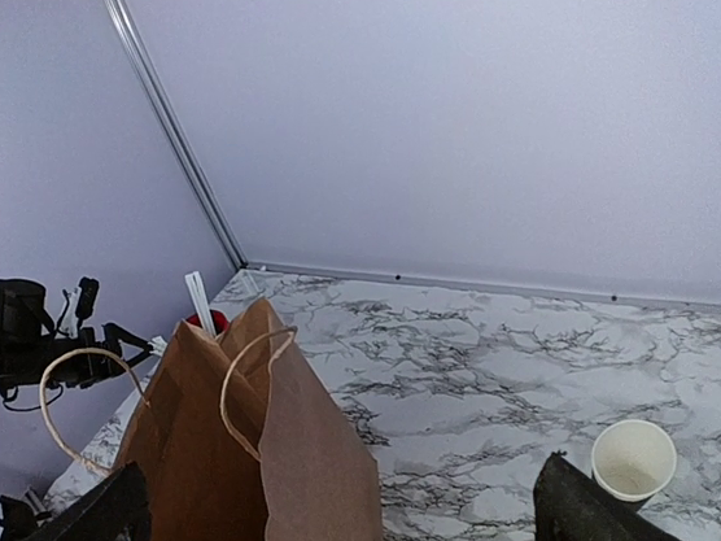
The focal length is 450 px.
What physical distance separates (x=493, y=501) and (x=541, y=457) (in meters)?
0.082

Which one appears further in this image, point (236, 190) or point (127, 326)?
point (236, 190)

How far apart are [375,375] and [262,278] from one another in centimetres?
42.9

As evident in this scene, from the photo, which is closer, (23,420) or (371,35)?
(371,35)

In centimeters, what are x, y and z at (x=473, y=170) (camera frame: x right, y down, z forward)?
(17.5, -15.3, 66.3)

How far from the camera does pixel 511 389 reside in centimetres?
58.8

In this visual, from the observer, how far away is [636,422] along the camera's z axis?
378 mm

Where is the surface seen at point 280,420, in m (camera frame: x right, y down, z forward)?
(-0.054, 0.103, 0.292)

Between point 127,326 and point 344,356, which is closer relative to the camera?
point 344,356

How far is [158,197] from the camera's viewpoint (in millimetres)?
908

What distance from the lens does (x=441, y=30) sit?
54.3 cm

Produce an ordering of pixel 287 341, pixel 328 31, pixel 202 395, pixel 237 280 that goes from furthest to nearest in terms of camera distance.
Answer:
pixel 237 280, pixel 328 31, pixel 202 395, pixel 287 341

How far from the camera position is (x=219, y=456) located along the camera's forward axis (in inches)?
15.48

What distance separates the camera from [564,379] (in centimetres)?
57.2

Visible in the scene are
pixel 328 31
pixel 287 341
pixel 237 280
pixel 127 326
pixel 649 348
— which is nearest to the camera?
pixel 287 341

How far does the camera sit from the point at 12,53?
1.896ft

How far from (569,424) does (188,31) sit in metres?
0.908

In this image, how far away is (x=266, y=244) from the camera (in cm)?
103.2

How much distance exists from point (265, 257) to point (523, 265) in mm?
605

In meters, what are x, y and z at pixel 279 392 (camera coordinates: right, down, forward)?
(-0.057, 0.087, 0.307)

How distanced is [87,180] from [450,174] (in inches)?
26.94

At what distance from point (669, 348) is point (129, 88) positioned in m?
1.101

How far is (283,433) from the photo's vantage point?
0.942 feet
